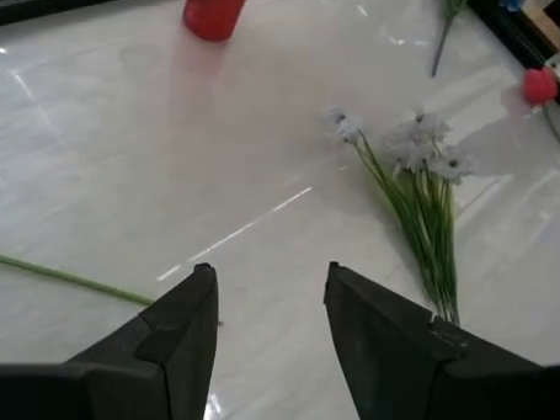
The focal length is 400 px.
distance from fingertips to the red vase at (212, 27) (m): 0.33
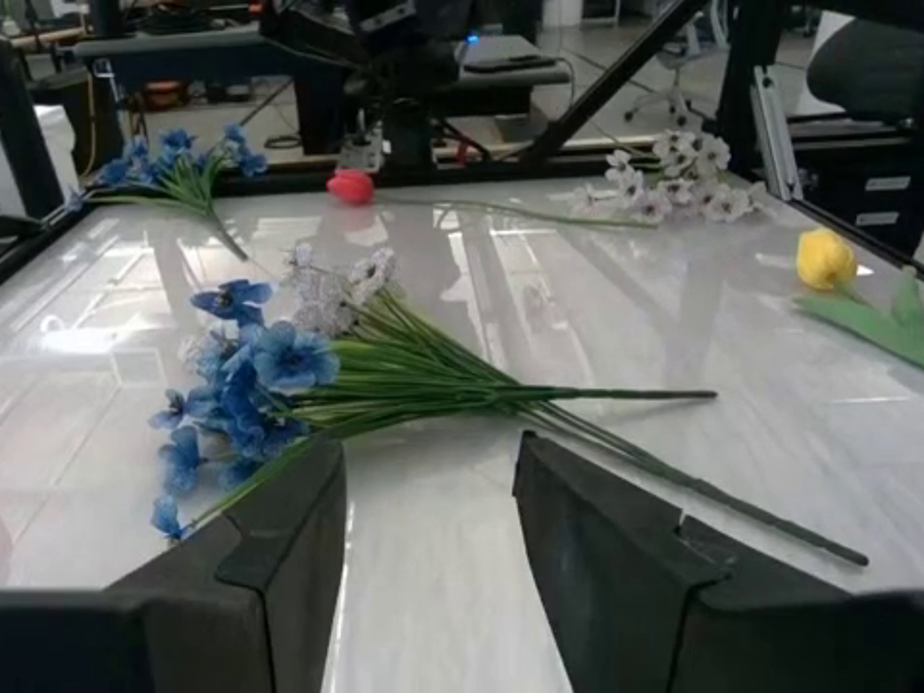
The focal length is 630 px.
distance from fingertips to the yellow tulip (m): 0.44
